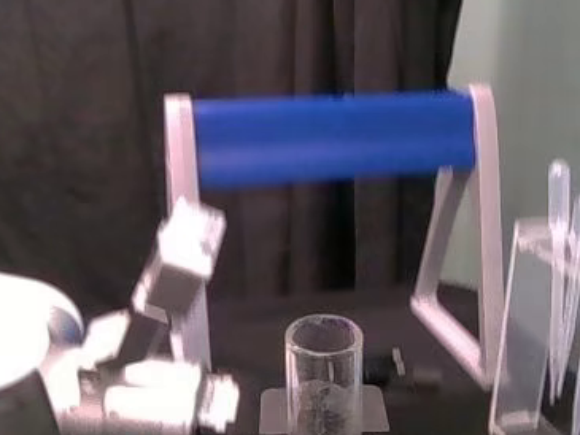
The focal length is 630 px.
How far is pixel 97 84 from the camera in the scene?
1153 millimetres

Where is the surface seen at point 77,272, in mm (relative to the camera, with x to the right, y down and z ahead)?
(-433, 111, 1273)

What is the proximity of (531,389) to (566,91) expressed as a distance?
64.1 centimetres

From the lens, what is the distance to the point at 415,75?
86.7cm

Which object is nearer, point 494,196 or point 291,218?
point 494,196

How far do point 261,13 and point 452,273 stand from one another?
21.03 inches

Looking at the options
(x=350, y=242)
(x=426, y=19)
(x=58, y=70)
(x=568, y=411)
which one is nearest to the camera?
(x=568, y=411)

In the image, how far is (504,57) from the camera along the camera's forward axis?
3.844ft

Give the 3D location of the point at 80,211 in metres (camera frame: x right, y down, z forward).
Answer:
(-0.416, -0.012, 1.236)

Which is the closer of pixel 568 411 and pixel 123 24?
pixel 568 411

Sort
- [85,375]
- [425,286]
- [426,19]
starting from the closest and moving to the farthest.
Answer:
[85,375]
[425,286]
[426,19]

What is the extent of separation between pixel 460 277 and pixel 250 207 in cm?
38.8

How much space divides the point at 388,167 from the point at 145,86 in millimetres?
739

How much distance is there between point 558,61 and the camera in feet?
3.34

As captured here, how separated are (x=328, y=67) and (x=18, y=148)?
631 millimetres

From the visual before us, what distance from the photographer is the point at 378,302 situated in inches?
29.73

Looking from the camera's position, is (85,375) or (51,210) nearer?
(85,375)

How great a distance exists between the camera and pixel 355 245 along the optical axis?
95.5 centimetres

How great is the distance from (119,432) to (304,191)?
69.0 cm

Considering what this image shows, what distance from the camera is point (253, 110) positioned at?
516mm

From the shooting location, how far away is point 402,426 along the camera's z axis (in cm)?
54.3

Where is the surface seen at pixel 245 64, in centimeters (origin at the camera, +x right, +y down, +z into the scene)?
(-7.9, -27.1, 109.4)

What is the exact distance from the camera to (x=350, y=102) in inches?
21.23
